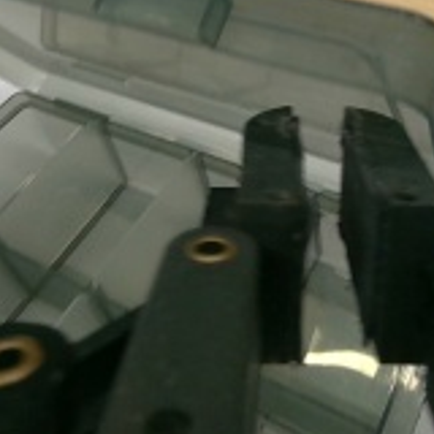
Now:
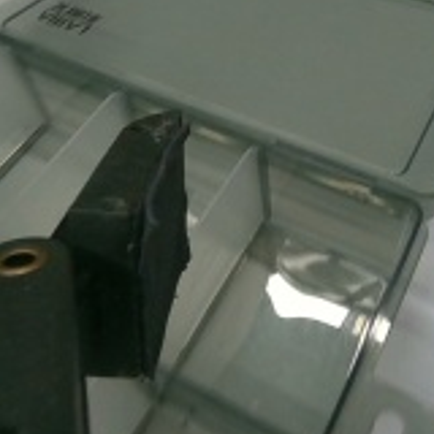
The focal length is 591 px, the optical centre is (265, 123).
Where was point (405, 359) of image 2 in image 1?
out of view
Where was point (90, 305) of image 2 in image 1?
on the gripper
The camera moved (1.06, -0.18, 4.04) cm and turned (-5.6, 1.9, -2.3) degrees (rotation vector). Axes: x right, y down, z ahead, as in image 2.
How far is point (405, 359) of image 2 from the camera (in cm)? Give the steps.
Same point in image 1: out of view, so can't triangulate
Depth ≈ 16.7 cm
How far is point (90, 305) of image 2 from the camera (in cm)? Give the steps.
Same point in image 1: it moves with the camera, so can't triangulate
Depth ≈ 7.3 cm
